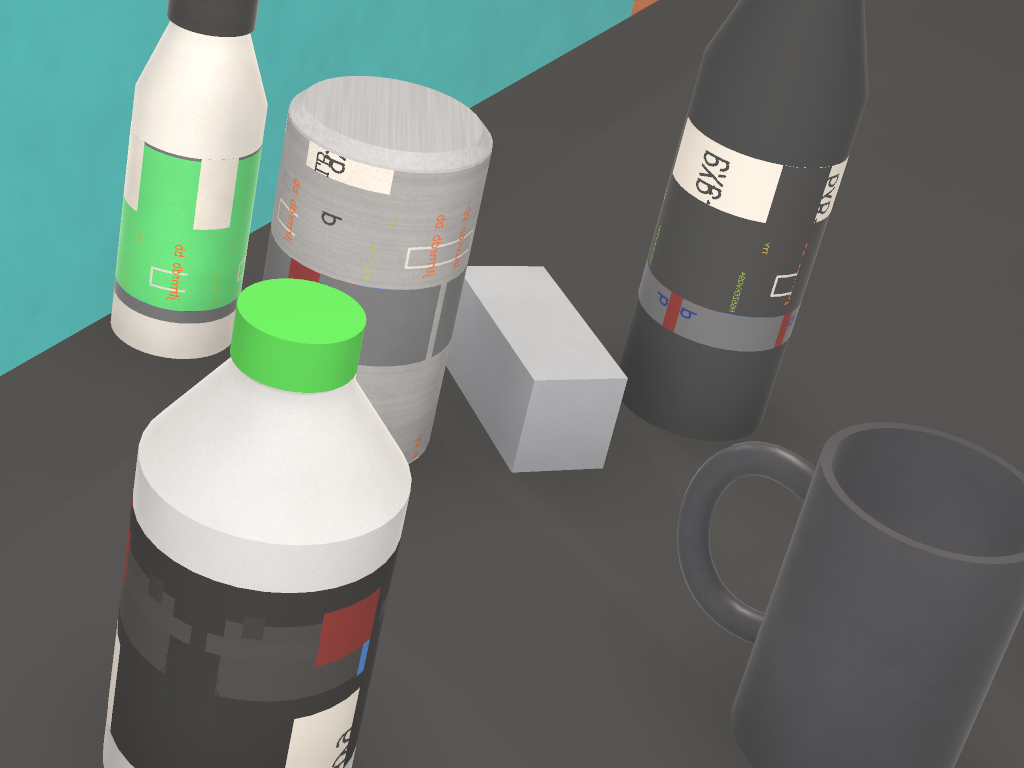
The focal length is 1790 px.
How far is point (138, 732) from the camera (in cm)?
44.5
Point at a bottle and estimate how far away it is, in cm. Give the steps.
Location: (190, 182)
Edges: (126, 169), (256, 184)
Size in pixels = sqrt((256 - 126)^2 + (184 - 169)^2) = 131 px
Actual size ≈ 4.5 cm
Depth = focal length * actual size / size in pixels = 1790 * 4.5 / 131 = 61.5 cm
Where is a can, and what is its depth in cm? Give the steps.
Location: (384, 227)
Edges: (268, 242), (462, 284)
Size in pixels = sqrt((462 - 268)^2 + (284 - 242)^2) = 198 px
Actual size ≈ 6.5 cm
Depth = focal length * actual size / size in pixels = 1790 * 6.5 / 198 = 58.8 cm
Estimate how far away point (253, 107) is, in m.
0.613
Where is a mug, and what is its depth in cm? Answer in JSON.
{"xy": [869, 596], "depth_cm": 47.7}
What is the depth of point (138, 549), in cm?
42.6
